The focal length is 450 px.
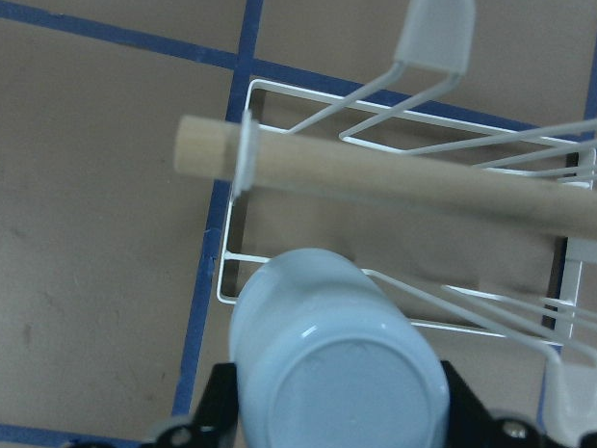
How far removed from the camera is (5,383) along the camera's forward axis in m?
0.26

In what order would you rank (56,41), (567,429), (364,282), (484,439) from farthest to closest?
1. (56,41)
2. (364,282)
3. (567,429)
4. (484,439)

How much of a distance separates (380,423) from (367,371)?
0.02m

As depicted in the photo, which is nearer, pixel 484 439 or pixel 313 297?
pixel 484 439

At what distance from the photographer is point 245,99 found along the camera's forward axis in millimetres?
270

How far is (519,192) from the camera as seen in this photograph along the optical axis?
0.365ft

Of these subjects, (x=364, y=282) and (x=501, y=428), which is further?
(x=364, y=282)

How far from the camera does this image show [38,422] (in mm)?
260

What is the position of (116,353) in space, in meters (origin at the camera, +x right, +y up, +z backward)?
(-0.108, -0.077, -0.264)

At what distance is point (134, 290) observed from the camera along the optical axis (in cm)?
26.5

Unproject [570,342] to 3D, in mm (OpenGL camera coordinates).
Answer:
(179, -78, -294)

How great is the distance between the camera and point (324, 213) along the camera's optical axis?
0.911ft

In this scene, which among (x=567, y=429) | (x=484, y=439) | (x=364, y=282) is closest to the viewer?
(x=484, y=439)

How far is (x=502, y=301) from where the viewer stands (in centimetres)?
29.1

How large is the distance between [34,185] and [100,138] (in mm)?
46

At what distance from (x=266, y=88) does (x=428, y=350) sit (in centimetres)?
18.6

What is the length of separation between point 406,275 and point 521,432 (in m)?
0.18

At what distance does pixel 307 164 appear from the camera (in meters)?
0.10

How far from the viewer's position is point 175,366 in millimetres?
270

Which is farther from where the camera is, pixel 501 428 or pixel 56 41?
pixel 56 41

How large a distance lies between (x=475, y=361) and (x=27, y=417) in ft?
0.91

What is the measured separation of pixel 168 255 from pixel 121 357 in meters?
0.07

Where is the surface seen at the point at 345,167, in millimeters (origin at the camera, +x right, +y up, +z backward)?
(11, 13, -105)
